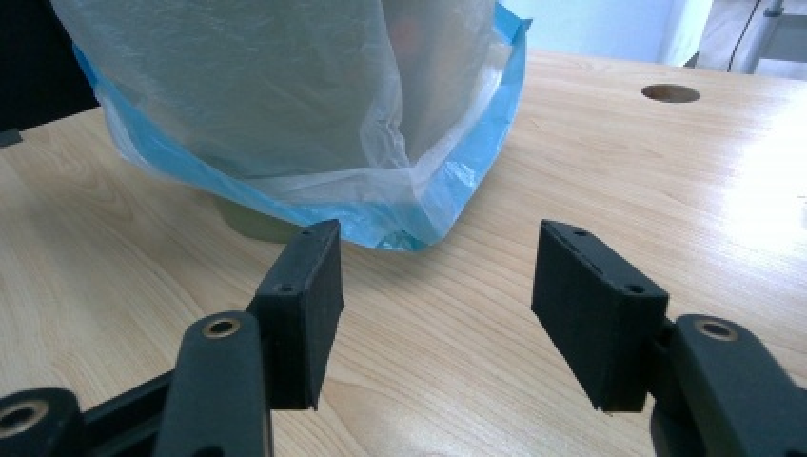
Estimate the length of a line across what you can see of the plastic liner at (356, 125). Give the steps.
Actual size ≈ 23.9 cm
Edge pixels: (107, 125), (511, 125)
Apparent size = 511 - 107 = 404 px
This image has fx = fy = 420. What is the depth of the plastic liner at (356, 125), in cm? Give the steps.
Distance = focal length × actual size / apparent size = 420 × 23.9 / 404 = 24.8 cm
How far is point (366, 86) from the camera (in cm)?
18.2
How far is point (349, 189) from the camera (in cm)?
21.1
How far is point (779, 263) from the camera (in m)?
0.214
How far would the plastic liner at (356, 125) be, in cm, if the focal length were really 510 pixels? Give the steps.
Distance = focal length × actual size / apparent size = 510 × 23.9 / 404 = 30.2 cm
